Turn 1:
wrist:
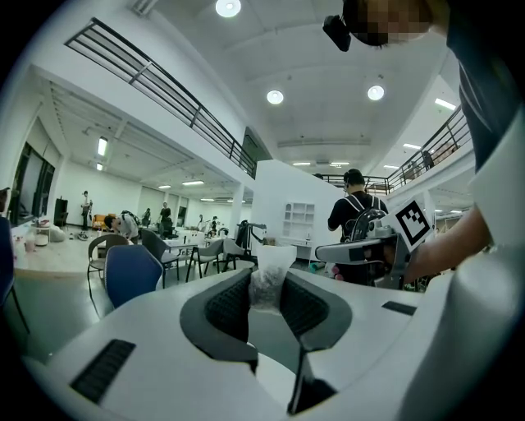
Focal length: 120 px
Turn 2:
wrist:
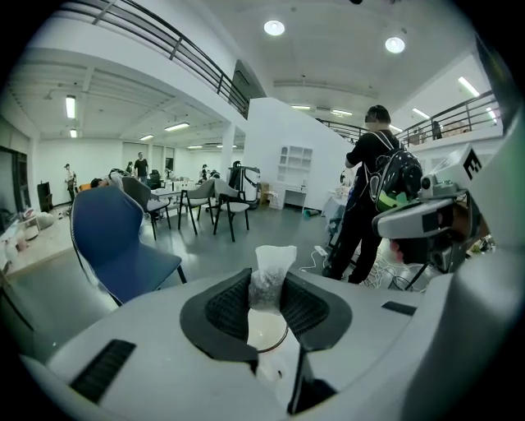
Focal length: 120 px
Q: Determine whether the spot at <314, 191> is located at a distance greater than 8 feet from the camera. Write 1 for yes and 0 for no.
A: 1
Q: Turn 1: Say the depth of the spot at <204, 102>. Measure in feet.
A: Roughly 10.2 feet.
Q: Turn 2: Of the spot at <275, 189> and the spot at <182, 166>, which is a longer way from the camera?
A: The spot at <182, 166>, I'd say.
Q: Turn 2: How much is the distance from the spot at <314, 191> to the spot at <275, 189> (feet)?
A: Looks like 5.1 feet.
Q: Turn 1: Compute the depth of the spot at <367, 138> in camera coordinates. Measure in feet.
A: I'd estimate 21.0 feet.
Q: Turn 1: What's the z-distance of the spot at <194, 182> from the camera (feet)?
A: Maybe 17.1 feet.
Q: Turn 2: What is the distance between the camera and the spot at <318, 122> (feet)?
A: Estimated at 13.2 feet.
